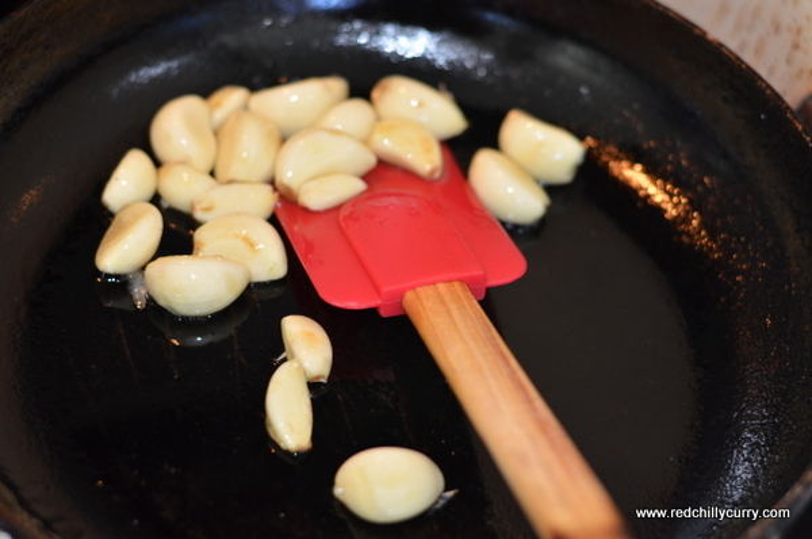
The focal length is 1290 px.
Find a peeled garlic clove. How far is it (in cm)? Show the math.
Pixel: (389, 484)
Opposite edges: (333, 486), (444, 482)
Span in pixels = √((444 − 333)² + (486 − 482)²) = 111 px
True span ≈ 2.7 cm
Depth = focal length × true span / span in pixels = 1290 × 2.7 / 111 = 31.4 cm
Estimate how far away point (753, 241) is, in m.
0.385
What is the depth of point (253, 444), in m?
0.329
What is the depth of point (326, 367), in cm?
34.0
